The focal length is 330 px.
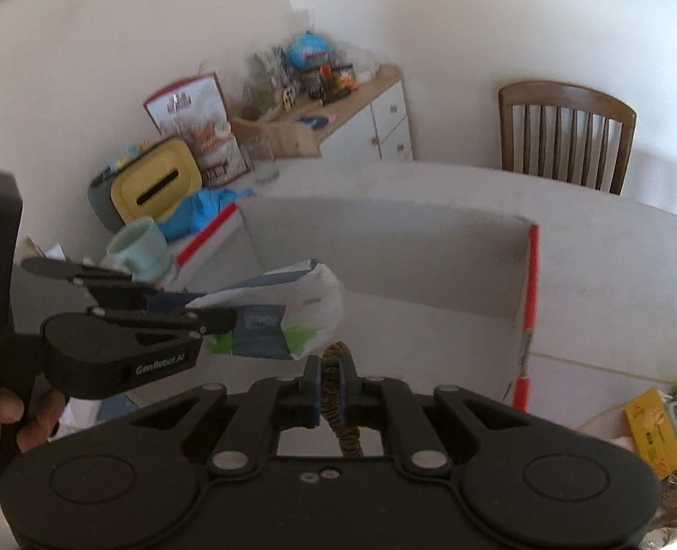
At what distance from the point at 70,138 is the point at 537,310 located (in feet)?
2.721

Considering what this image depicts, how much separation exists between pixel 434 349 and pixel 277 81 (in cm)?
87.7

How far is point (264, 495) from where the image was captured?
0.152 feet

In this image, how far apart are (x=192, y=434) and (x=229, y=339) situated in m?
0.182

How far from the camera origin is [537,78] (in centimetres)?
78.6

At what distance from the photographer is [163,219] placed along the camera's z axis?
1.753 ft

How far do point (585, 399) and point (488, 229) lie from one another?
165 mm

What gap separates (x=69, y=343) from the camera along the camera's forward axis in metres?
0.101

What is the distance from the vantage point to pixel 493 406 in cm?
7.5

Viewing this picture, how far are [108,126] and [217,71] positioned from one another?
29.0 cm

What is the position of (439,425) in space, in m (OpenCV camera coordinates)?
(0.027, 0.039, 0.080)

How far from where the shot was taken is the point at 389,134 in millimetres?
960

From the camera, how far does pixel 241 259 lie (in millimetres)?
348

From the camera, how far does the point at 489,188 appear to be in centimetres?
43.4

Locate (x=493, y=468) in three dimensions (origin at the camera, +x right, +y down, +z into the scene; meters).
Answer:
(0.029, 0.035, 0.050)

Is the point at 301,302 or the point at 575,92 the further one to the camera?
the point at 575,92

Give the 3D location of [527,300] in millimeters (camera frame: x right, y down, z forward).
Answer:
(106, 14, 168)

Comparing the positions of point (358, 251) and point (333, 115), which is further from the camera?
point (333, 115)

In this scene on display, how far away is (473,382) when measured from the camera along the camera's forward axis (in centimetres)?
24.7

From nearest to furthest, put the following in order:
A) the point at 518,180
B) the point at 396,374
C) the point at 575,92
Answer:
the point at 396,374 < the point at 518,180 < the point at 575,92

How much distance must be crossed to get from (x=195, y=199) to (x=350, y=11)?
0.905m

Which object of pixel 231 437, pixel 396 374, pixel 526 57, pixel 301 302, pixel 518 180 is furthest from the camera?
pixel 526 57

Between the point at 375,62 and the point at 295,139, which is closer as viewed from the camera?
the point at 295,139
